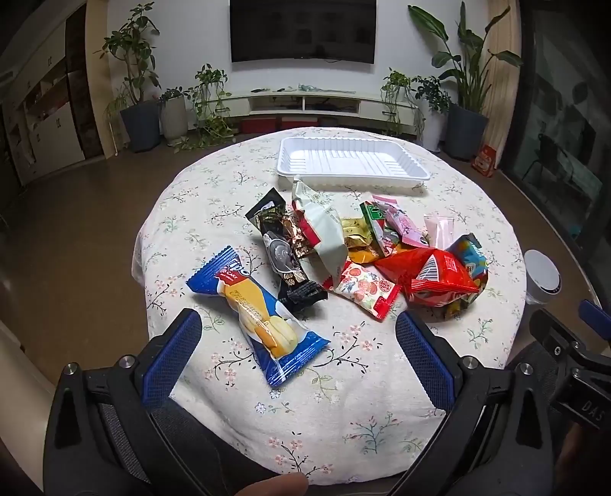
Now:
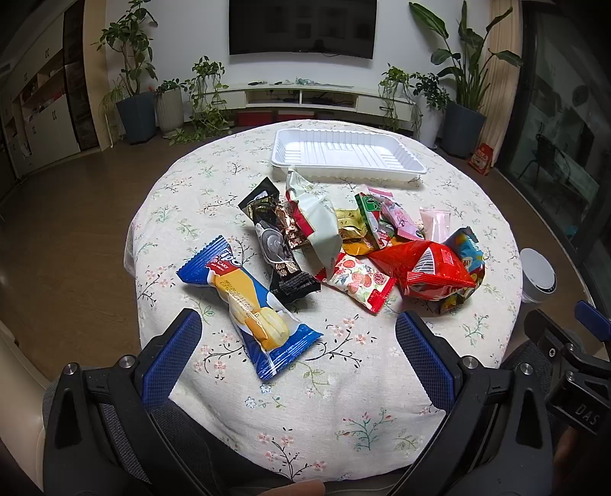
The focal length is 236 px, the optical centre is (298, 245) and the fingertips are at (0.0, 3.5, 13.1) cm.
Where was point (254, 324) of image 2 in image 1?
[264, 333]
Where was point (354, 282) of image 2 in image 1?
[360, 290]
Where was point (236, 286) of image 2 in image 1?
[245, 296]
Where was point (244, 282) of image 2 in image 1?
[253, 291]
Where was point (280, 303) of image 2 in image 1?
[288, 311]
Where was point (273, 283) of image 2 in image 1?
[282, 292]
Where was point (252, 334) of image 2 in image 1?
[262, 342]
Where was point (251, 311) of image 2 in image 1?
[260, 319]
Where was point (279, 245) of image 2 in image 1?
[287, 255]
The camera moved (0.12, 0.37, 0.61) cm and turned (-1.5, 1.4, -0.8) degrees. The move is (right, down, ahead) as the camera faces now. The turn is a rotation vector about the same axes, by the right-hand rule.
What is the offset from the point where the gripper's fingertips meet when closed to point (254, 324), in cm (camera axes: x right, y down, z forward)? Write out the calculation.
In image 1: (264, 333)
Lens distortion: small
Corrected for the turn = (264, 333) rotated by (1.5, -1.4, 0.8) degrees = (257, 326)
Disparity in x = 257 - 254 = 3 px, too small to triangulate
Estimated depth ~ 18.3 cm
Right of the camera ~ -3.6 cm
Down from the camera ~ 6.5 cm
Offset = (right, down, depth) - fingertips = (-3.6, 6.5, 18.3) - (0.0, 3.5, 13.1) = (-3.6, 3.0, 5.2) cm
Would the fingertips close on that exact spot? no
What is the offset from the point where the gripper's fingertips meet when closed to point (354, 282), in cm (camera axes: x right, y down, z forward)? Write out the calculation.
In image 1: (360, 290)
Lens distortion: small
Corrected for the turn = (360, 290) rotated by (1.5, -1.4, 0.8) degrees = (353, 284)
Disparity in y = 284 - 282 = 2 px, too small to triangulate
Estimated depth ~ 23.4 cm
Right of the camera ~ 5.7 cm
Down from the camera ~ 3.8 cm
Offset = (right, down, depth) - fingertips = (5.7, 3.8, 23.4) - (0.0, 3.5, 13.1) = (5.7, 0.3, 10.3) cm
Would the fingertips close on that exact spot? no
